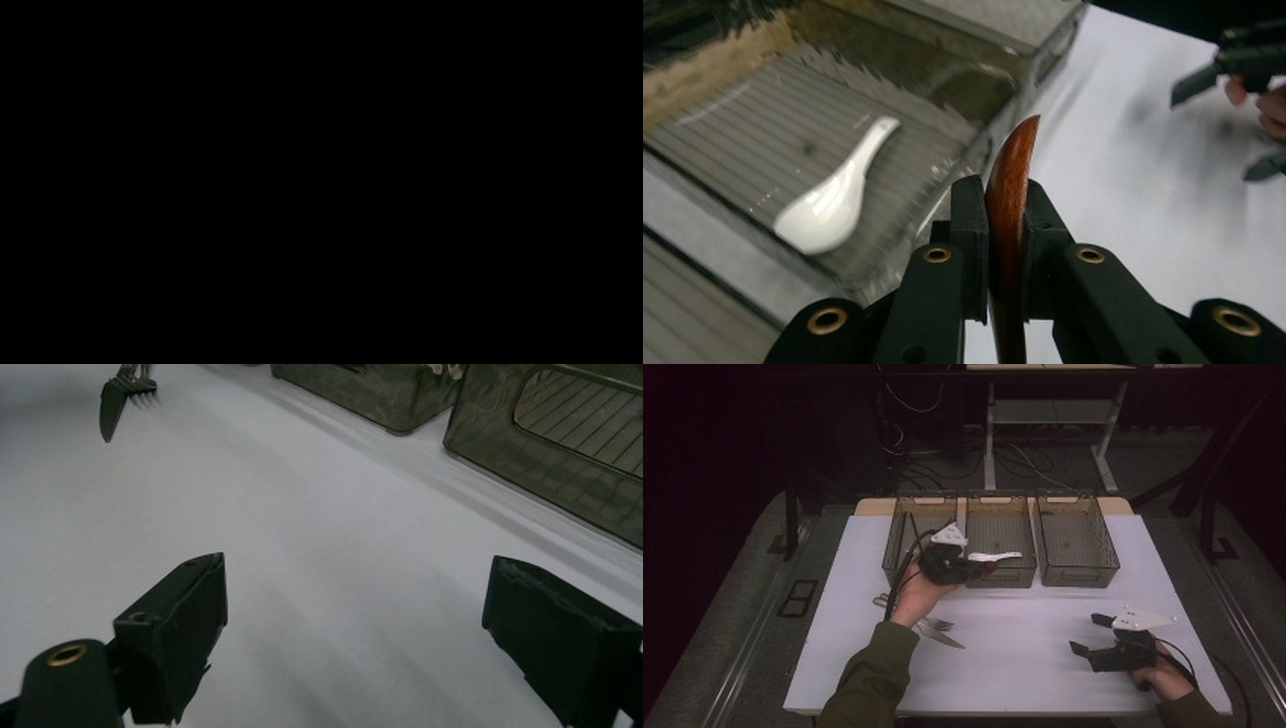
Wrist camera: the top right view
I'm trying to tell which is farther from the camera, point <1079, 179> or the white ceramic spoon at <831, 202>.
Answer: point <1079, 179>
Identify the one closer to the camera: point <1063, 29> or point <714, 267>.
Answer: point <714, 267>
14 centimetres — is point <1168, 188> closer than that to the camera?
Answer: no
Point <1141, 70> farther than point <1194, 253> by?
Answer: 13 centimetres
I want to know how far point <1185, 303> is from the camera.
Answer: 21 centimetres
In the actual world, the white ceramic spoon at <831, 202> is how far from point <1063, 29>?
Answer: 22 centimetres
